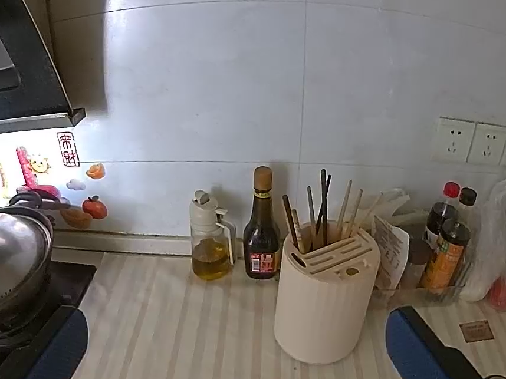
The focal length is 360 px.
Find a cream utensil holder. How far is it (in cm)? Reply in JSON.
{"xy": [321, 297], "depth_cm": 46.7}
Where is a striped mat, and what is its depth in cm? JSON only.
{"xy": [173, 333], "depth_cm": 61.9}
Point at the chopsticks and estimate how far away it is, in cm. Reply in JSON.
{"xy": [324, 203], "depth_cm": 55.1}
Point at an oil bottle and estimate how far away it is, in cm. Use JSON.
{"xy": [212, 239], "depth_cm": 68.3}
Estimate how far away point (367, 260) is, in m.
0.486
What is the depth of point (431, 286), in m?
0.627
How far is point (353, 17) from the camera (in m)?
0.505
